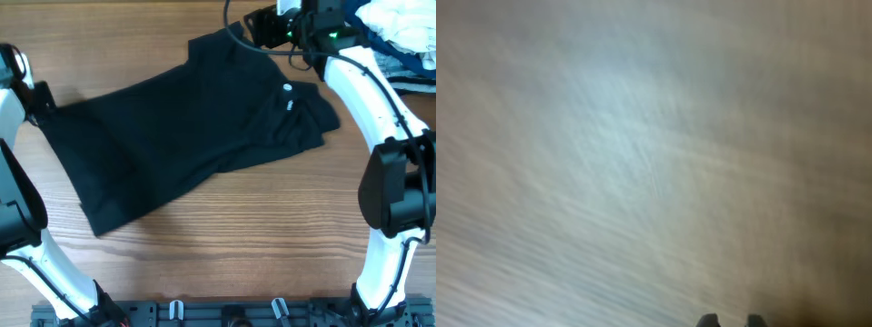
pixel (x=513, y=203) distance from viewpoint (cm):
14.9
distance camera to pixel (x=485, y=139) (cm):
15.2
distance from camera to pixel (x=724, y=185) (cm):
13.2
